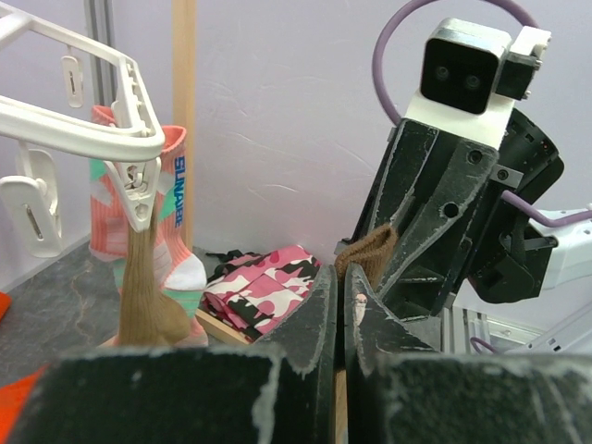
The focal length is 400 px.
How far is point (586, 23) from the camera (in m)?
0.565
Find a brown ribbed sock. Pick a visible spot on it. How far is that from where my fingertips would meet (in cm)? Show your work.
Where the fingertips would meet: pixel (342, 273), depth ~ 14.9 cm
Brown ribbed sock: pixel (369, 253), depth ~ 15.0 cm
Forward = object depth - fingertip depth = 15.0 - 14.9 = 0.1 cm
Right of the fingertips ~ 1.0 cm
Down from the fingertips ~ -0.7 cm
Straight-line distance = sqrt(forward**2 + right**2 + down**2) = sqrt(0.1**2 + 1.0**2 + (-0.7)**2) = 1.2 cm
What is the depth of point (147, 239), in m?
0.346
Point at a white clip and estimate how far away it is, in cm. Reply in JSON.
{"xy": [26, 190], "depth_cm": 17.5}
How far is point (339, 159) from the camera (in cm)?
72.6
